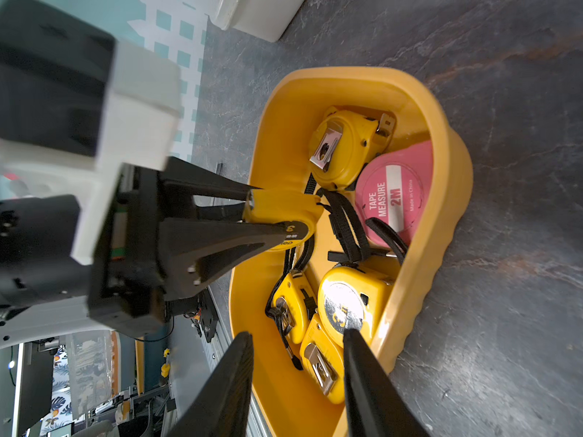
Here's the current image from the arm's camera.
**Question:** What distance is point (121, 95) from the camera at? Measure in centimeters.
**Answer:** 7.7 cm

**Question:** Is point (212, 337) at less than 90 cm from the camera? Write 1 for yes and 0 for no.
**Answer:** 1

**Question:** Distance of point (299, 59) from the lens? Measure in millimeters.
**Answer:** 272 mm

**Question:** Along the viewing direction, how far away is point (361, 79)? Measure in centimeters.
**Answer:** 12.6 cm

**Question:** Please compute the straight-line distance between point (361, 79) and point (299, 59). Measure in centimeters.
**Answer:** 18.0 cm

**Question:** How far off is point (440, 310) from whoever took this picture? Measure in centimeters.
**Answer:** 15.4 cm

